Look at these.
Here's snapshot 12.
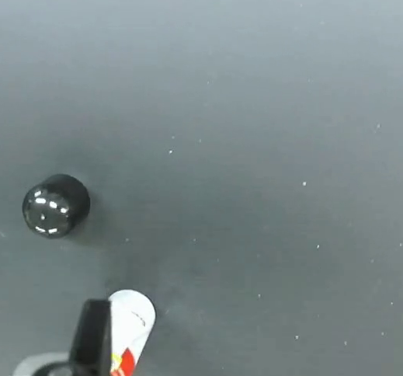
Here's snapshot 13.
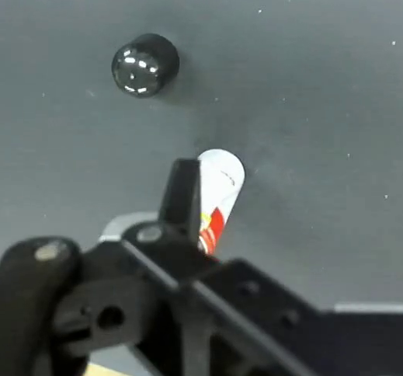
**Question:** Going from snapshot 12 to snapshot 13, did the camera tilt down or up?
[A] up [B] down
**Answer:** B

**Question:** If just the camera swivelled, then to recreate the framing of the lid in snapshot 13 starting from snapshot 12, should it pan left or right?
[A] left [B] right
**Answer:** A

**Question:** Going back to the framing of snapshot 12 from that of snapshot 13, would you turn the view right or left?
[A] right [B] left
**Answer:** A

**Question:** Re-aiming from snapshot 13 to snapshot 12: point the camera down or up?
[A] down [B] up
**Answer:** B

